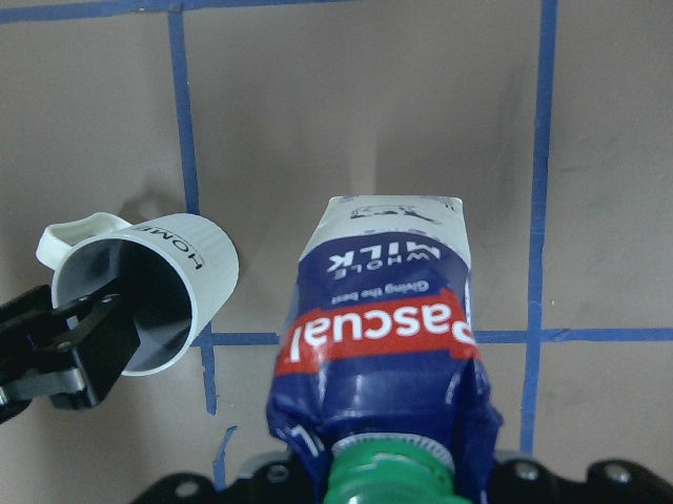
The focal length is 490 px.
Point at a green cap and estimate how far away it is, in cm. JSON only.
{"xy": [376, 471], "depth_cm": 10.9}
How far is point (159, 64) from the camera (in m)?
0.332
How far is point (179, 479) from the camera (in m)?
0.107
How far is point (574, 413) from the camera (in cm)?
36.9
